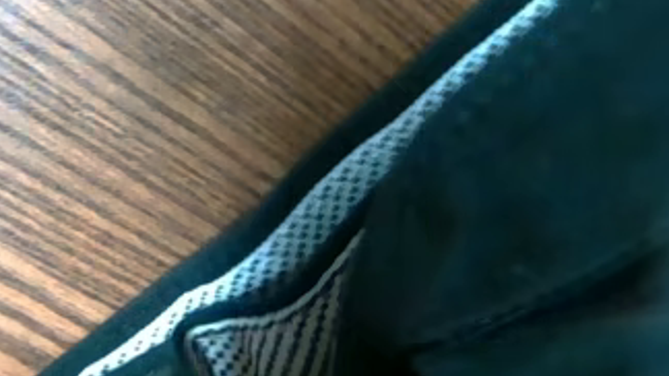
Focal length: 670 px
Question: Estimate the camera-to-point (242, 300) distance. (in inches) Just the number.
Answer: 4

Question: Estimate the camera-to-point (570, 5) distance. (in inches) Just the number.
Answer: 3

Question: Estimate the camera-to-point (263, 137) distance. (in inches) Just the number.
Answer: 3

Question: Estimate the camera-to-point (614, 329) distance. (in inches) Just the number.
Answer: 4

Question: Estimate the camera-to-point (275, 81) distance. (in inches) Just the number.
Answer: 3

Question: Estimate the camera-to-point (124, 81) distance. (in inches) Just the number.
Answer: 3

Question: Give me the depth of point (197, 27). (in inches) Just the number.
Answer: 3

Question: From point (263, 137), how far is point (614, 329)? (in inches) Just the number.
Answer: 3

